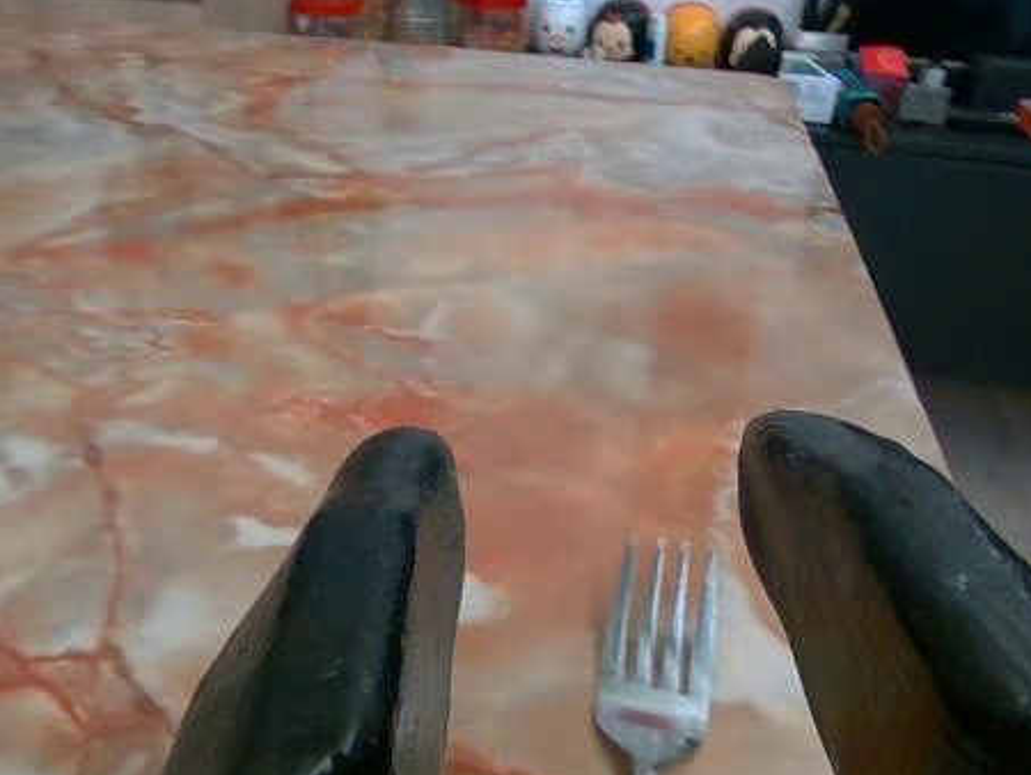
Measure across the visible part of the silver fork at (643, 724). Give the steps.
Actual span ~ 2.3 cm
Edge pixels: (596, 720), (705, 731)
Span in the image = sqrt((705 - 596)**2 + (731 - 720)**2) = 110 px
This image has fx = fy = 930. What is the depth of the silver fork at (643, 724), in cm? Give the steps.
Distance = focal length * actual span / span in the image = 930 * 2.3 / 110 = 19.4 cm
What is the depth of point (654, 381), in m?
0.33
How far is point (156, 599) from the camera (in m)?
0.23
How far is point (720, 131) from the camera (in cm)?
62.8
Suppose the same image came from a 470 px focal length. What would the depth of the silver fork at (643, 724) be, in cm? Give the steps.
Distance = focal length * actual span / span in the image = 470 * 2.3 / 110 = 9.8 cm
